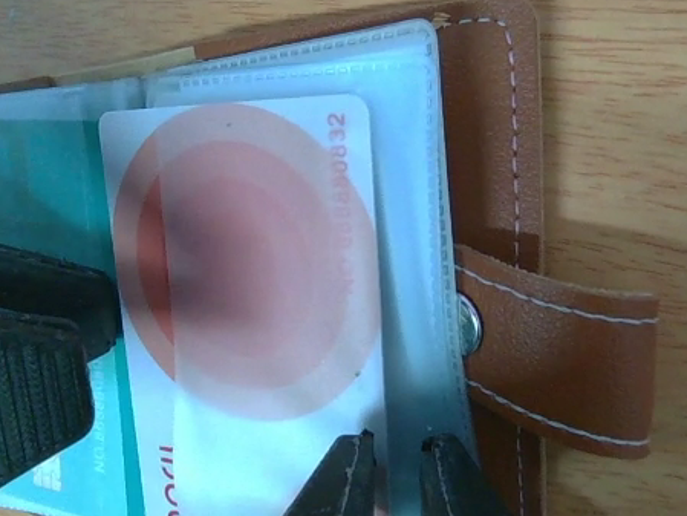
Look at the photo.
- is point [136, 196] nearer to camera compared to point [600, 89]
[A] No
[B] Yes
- A
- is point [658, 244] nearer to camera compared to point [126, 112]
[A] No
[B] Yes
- B
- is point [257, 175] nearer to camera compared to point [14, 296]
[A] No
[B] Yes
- B
